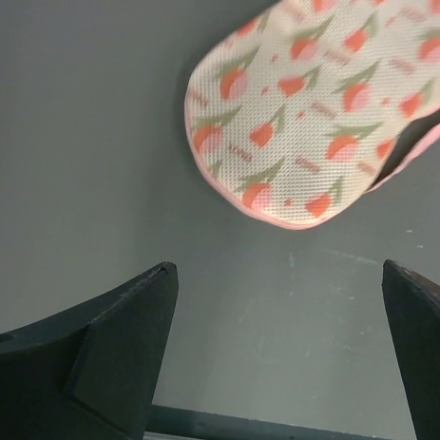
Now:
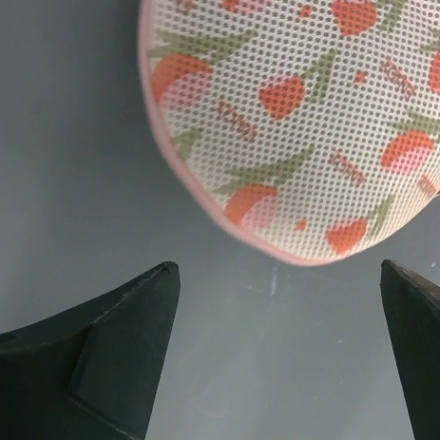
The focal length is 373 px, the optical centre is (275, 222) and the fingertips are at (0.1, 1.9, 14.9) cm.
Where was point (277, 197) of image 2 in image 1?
[270, 188]
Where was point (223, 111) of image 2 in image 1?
[232, 148]
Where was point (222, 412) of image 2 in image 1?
[275, 360]
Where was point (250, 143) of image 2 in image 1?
[249, 162]
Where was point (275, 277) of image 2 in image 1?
[291, 253]
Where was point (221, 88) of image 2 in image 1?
[229, 137]
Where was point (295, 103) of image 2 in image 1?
[269, 135]
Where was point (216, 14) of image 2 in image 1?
[220, 103]
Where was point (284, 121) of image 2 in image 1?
[266, 146]
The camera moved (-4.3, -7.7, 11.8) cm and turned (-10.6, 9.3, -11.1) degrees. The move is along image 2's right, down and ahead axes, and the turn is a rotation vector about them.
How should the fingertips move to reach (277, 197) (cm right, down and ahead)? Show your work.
In image 1: (270, 188)
Lens distortion: small
Without the rotation = (270, 188) rotated by (10.6, -9.3, 11.1) degrees = (222, 109)
Parallax in y = 109 - 197 = -88 px
Pixels from centre = 109 - 222 = -113 px
Depth = (focal length * move down - pixels from centre * move ahead) / parallax = (373 * (-7.7) - (-113) * 11.8) / (-88) = (-2872.1 - (-1333.4)) / (-88) = -1538.7 / (-88) = 17.5 cm
Right of the camera = (x - centre x) * depth / focal length = (277 - 275) * 17.5 / 373 = 0.1 cm
Down from the camera = (y - centre y) * depth / focal length = (197 - 222) * 17.5 / 373 = -1.2 cm
Offset = (right, down, depth) - fingertips = (0.1, -1.2, 17.5) - (0.1, 1.9, 14.9) = (0.0, -3.1, 2.6) cm
Between the fingers? no
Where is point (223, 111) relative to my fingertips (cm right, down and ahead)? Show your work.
In image 1: (232, 148)
Lens distortion: small
Without the rotation = (232, 148) rotated by (10.6, -9.3, 11.1) degrees = (188, 55)
Parallax in y = 55 - 111 = -56 px
Pixels from centre = 55 - 222 = -167 px
Depth = (focal length * move down - pixels from centre * move ahead) / parallax = (373 * (-7.7) - (-167) * 11.8) / (-56) = (-2872.1 - (-1970.6)) / (-56) = -901.5 / (-56) = 16.1 cm
Right of the camera = (x - centre x) * depth / focal length = (223 - 275) * 16.1 / 373 = -2.2 cm
Down from the camera = (y - centre y) * depth / focal length = (111 - 222) * 16.1 / 373 = -4.8 cm
Offset = (right, down, depth) - fingertips = (-2.2, -4.8, 16.1) - (0.1, 1.9, 14.9) = (-2.3, -6.7, 1.2) cm
Between the fingers? no
